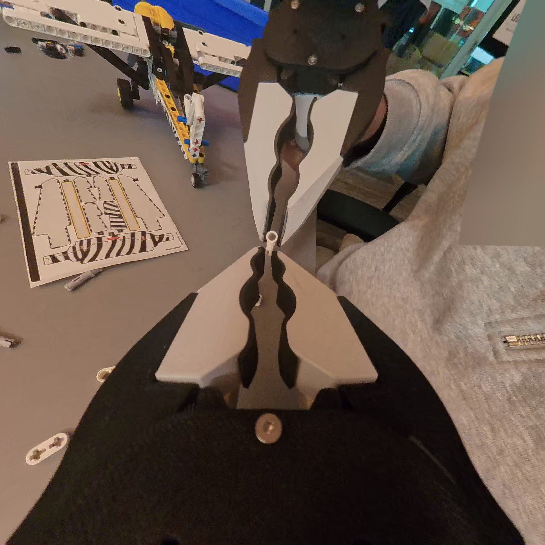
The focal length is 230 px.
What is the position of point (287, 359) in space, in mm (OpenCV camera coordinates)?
(5, 29, 77)

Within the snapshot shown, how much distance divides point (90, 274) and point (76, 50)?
41.8cm

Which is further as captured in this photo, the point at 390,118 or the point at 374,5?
the point at 390,118

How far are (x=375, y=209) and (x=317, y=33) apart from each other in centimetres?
37.9

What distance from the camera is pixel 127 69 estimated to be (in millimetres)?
251

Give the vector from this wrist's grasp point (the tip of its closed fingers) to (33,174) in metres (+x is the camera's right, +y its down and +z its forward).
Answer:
(-0.214, -0.074, 0.052)

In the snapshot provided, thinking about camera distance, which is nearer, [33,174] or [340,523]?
[340,523]

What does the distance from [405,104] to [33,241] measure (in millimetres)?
354

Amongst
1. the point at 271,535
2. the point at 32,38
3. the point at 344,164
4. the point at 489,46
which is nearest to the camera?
the point at 271,535

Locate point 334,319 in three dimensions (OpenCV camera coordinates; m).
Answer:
(0.023, 0.017, 0.084)

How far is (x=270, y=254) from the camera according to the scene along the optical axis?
0.15 meters

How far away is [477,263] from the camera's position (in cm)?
16.1

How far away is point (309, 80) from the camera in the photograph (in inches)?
5.89

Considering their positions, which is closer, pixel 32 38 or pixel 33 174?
pixel 33 174

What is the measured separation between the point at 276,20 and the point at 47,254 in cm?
22.3

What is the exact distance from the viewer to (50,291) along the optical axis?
0.512 feet

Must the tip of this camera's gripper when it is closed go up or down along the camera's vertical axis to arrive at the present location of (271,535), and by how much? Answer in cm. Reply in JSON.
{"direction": "down", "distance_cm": 5.7}

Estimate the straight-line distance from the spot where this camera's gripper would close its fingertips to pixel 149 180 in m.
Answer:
0.18

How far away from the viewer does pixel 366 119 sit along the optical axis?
136mm

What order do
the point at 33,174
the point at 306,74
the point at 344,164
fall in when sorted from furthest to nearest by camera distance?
1. the point at 344,164
2. the point at 33,174
3. the point at 306,74

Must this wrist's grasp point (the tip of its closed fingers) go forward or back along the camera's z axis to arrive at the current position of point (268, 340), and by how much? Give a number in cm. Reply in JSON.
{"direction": "forward", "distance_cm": 3.0}

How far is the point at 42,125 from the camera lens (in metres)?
0.24

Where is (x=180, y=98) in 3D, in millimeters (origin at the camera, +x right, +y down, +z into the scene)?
(-96, -181, 238)

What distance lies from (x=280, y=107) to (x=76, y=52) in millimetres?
432

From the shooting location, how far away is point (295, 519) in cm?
3.9

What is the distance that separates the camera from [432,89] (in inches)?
9.63

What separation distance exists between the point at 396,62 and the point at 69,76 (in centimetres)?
511.0
